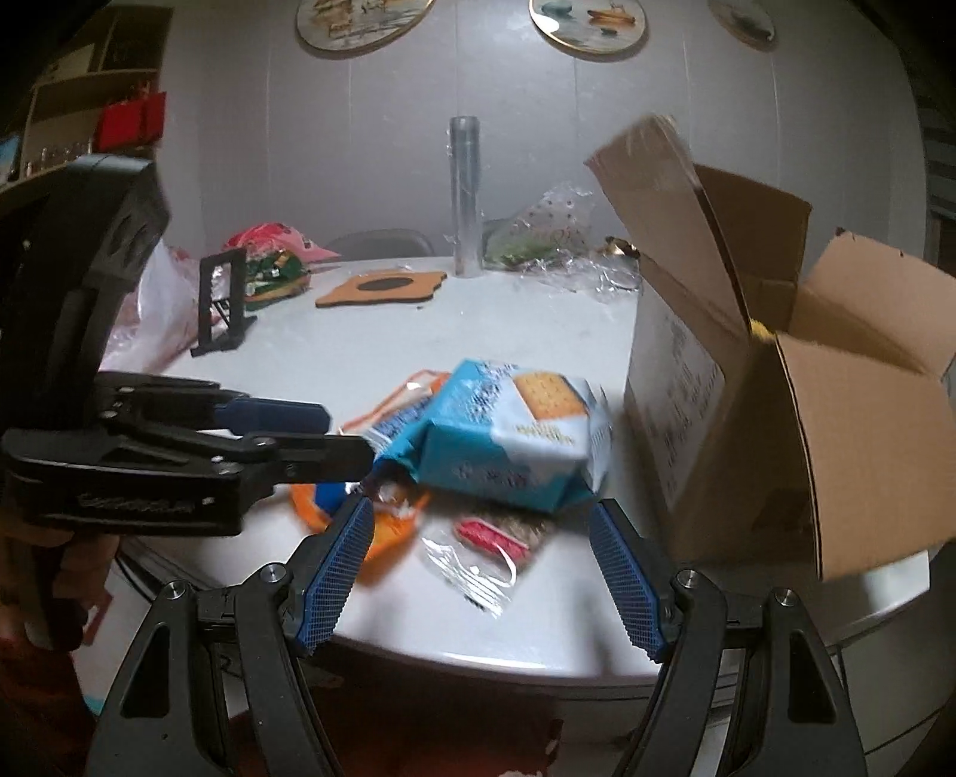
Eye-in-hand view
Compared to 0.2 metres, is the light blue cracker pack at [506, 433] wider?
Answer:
no
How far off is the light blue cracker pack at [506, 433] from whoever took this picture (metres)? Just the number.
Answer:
0.150
